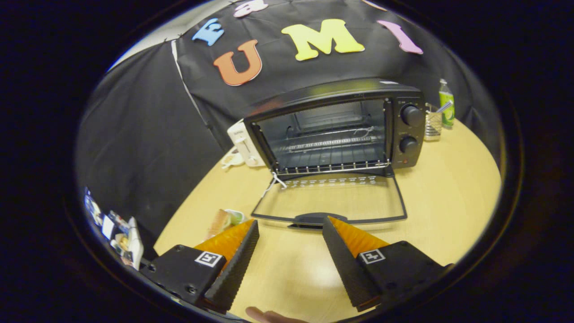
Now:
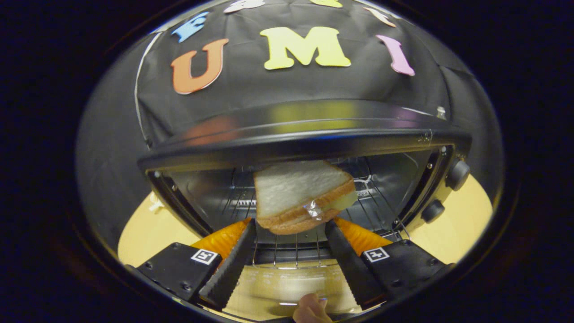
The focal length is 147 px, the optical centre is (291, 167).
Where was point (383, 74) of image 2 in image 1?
[395, 54]
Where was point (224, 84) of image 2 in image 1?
[267, 75]
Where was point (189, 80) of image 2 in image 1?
[237, 75]
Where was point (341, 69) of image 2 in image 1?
[358, 54]
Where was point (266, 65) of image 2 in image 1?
[297, 57]
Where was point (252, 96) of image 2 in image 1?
[293, 82]
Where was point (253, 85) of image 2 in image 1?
[291, 74]
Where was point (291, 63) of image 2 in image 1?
[316, 54]
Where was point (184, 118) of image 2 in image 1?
[241, 103]
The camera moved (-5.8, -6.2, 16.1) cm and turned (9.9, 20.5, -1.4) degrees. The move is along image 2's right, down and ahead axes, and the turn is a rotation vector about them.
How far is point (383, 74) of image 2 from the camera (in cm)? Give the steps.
In image 1: (395, 54)
Lens distortion: too large to triangulate
Depth by eye ≈ 40.4 cm
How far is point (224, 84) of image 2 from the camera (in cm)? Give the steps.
In image 1: (267, 75)
Lens distortion: too large to triangulate
Depth by eye ≈ 44.2 cm
